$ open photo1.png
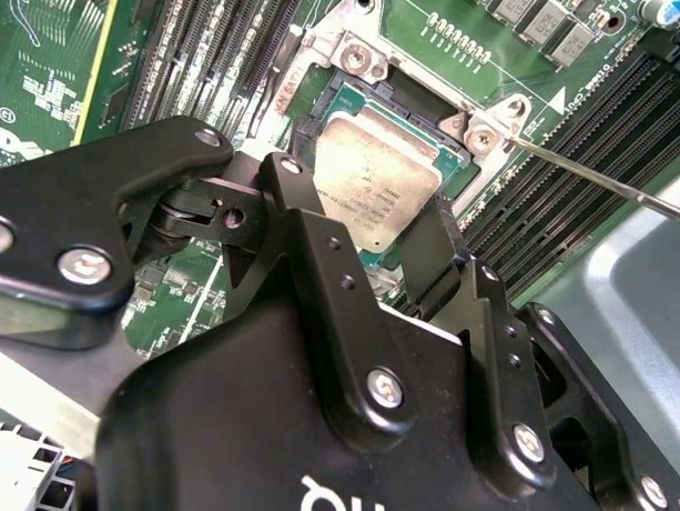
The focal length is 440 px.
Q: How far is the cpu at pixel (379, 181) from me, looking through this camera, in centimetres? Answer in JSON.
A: {"result_cm": 14.3}
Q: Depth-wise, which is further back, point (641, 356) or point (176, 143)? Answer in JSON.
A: {"result": "point (641, 356)"}
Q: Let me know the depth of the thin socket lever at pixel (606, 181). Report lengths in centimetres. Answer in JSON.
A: {"result_cm": 10.2}
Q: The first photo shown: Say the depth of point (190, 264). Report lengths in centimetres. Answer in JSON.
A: {"result_cm": 17.8}
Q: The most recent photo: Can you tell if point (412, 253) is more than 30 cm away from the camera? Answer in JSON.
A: {"result": false}
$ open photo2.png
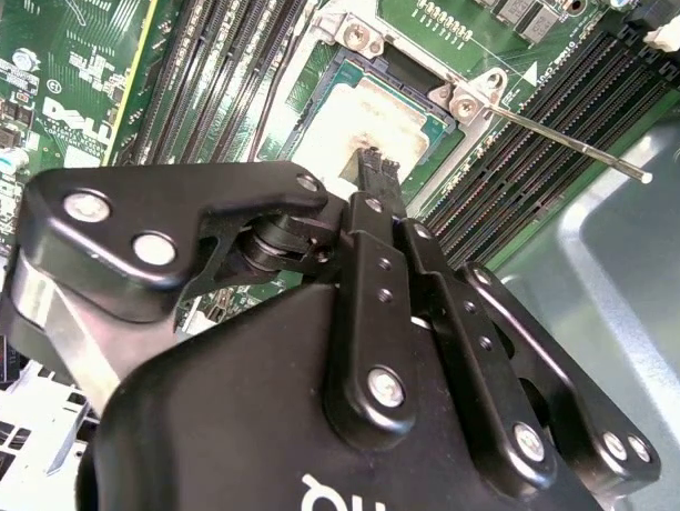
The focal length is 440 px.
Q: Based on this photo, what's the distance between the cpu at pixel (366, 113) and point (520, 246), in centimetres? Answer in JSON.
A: {"result_cm": 9.8}
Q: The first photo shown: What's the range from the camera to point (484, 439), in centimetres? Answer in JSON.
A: {"result_cm": 7.3}
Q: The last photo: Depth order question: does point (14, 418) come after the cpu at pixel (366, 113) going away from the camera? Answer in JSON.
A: {"result": true}
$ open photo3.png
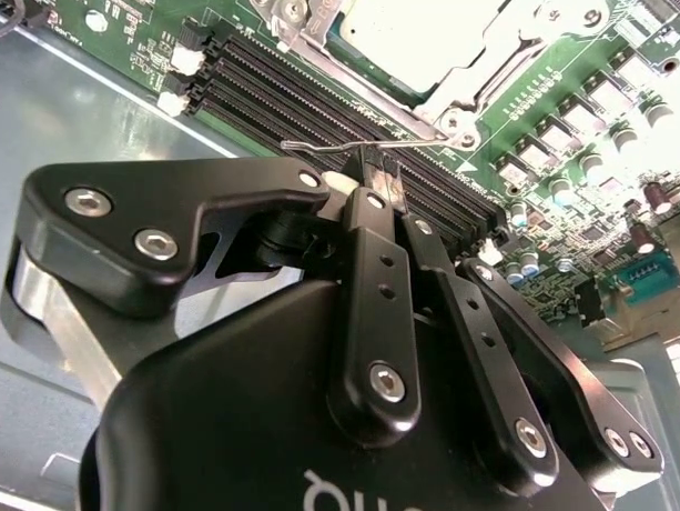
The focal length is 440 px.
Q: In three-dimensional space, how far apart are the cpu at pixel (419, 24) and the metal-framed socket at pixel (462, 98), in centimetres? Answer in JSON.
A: {"result_cm": 3.2}
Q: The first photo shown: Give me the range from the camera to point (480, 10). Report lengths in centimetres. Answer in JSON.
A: {"result_cm": 12.1}
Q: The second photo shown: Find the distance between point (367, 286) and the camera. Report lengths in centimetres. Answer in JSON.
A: {"result_cm": 8.9}
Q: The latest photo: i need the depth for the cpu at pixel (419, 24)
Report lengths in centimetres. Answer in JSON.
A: {"result_cm": 14.4}
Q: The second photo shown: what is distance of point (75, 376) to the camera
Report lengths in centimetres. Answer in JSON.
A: {"result_cm": 7.1}
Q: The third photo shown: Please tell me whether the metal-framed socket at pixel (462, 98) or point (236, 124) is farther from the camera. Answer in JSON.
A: {"result": "point (236, 124)"}
